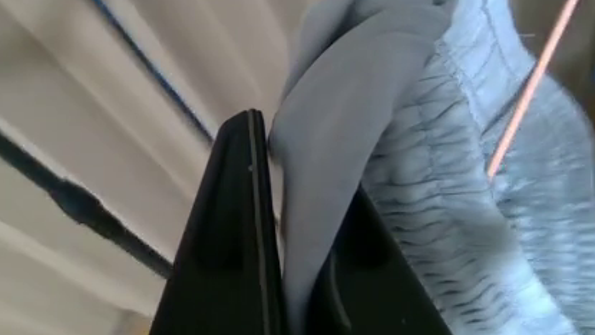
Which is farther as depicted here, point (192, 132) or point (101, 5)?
point (192, 132)

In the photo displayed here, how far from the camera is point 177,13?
67.0 centimetres

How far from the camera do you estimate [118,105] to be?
76.2 cm

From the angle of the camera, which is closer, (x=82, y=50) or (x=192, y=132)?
(x=82, y=50)

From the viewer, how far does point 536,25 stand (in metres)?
0.998

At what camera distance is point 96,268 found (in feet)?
3.305

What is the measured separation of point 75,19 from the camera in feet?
1.932

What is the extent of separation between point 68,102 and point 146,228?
1.093 feet

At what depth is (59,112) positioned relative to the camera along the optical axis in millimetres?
701

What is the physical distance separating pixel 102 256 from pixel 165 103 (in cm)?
47.9

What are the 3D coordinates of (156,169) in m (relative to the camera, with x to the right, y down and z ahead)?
(-0.290, 0.004, 0.927)

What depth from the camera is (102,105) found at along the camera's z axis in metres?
0.771

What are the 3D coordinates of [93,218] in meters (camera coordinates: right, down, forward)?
(-0.221, 0.055, 0.482)

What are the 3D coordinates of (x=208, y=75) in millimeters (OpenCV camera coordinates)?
(-150, -154, 757)

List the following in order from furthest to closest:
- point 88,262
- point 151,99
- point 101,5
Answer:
1. point 88,262
2. point 151,99
3. point 101,5

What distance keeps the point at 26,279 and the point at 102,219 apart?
690mm

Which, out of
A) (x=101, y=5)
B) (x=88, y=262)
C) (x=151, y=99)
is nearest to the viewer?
(x=101, y=5)

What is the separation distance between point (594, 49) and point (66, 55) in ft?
3.626

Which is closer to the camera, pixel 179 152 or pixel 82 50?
pixel 82 50

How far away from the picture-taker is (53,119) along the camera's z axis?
69.5 centimetres

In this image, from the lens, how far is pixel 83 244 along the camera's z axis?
3.148ft

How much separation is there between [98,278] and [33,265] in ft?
0.502

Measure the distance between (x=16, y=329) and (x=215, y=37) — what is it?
0.916 meters
